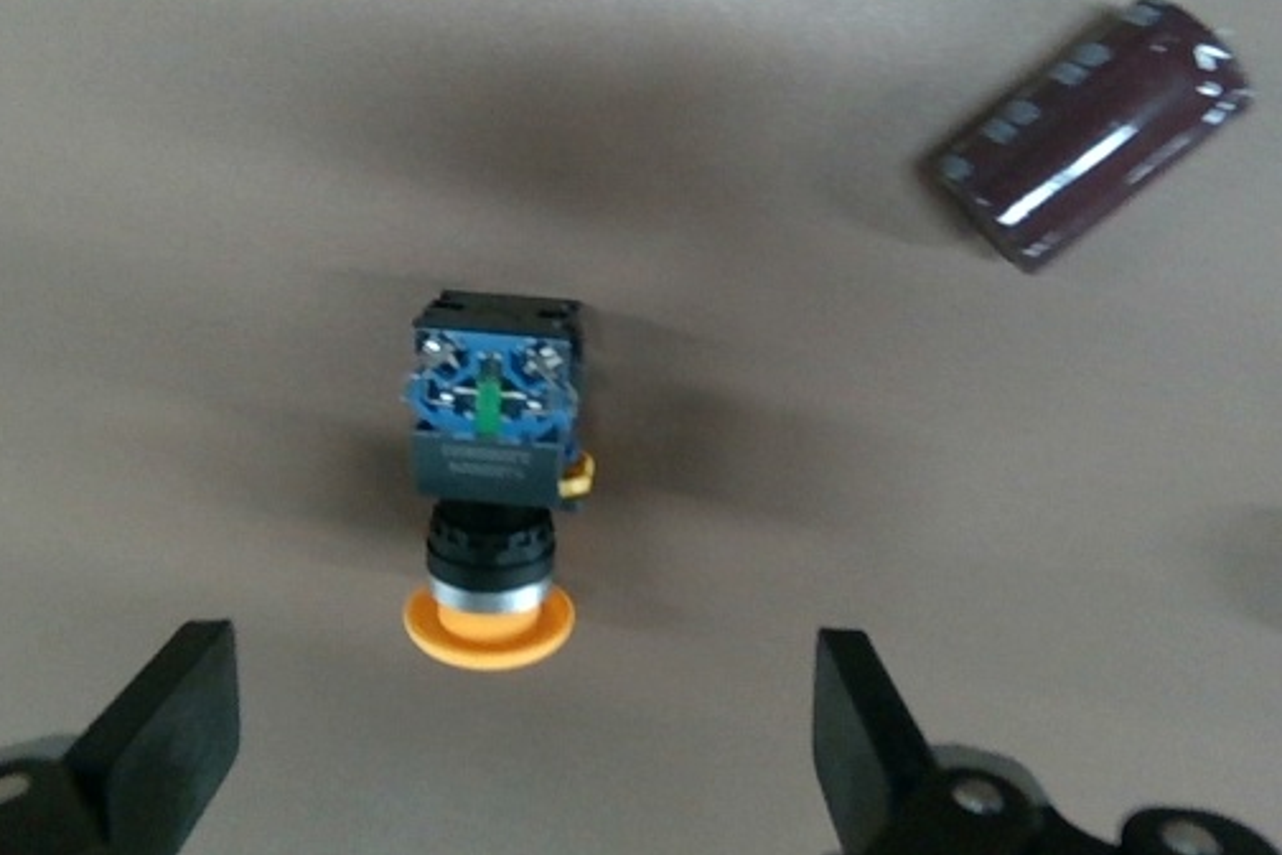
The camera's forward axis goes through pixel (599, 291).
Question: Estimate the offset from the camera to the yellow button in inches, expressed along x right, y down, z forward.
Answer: [-0.9, 1.5, 8.2]

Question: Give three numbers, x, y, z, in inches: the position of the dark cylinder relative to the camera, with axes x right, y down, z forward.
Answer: [3.6, -1.2, 7.3]

